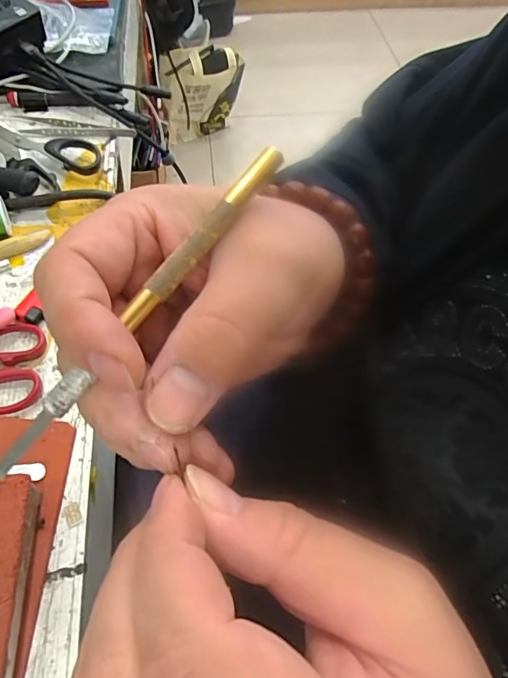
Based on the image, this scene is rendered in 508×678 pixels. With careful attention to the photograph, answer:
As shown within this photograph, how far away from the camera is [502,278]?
0.712 ft

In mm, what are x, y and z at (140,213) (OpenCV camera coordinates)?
(-38, -42, 159)

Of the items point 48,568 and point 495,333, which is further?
point 48,568

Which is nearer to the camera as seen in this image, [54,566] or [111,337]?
[111,337]

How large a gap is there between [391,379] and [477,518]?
7.9cm

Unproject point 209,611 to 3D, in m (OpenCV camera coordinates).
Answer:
(-0.010, 0.053, 0.103)

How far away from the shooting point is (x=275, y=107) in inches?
73.03

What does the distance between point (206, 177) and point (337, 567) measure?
1.666m

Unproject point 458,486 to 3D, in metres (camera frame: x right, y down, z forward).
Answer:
(0.080, 0.058, 0.219)

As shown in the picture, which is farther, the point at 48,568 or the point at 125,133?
the point at 125,133

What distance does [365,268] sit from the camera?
0.221 metres

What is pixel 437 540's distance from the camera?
0.697ft

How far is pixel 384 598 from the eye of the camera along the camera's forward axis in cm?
12.9

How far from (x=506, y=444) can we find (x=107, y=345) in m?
0.164

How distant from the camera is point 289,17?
2.383 m

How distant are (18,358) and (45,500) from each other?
0.099 meters

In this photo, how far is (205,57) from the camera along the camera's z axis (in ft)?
5.012

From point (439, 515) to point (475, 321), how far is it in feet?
0.268

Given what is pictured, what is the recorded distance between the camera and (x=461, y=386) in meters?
0.233

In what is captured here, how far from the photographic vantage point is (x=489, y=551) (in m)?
0.197

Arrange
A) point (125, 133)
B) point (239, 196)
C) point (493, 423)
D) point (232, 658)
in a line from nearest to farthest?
point (232, 658) → point (239, 196) → point (493, 423) → point (125, 133)

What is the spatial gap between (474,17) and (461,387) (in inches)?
104.34

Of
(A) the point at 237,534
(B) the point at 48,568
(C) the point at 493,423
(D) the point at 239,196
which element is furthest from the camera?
(B) the point at 48,568
